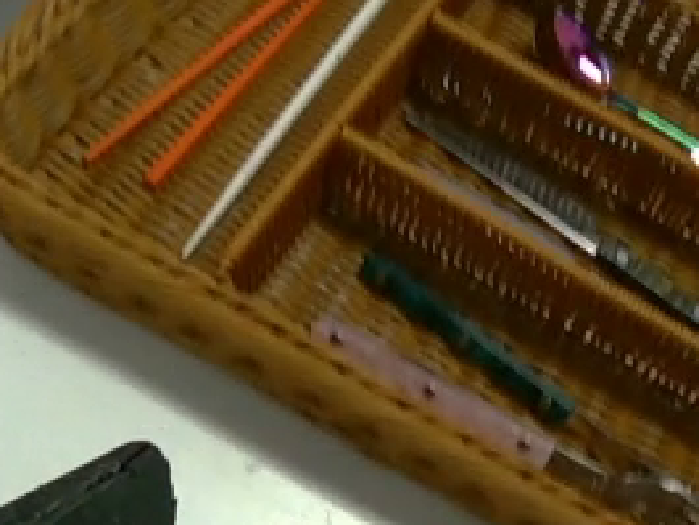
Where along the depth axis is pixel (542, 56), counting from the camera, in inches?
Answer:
21.1 inches
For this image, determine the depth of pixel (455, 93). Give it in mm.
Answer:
518 millimetres
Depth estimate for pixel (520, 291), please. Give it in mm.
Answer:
465 millimetres
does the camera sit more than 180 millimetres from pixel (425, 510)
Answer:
yep
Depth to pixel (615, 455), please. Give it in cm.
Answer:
44.6 centimetres
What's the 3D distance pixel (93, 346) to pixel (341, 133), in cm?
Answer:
13.7 centimetres
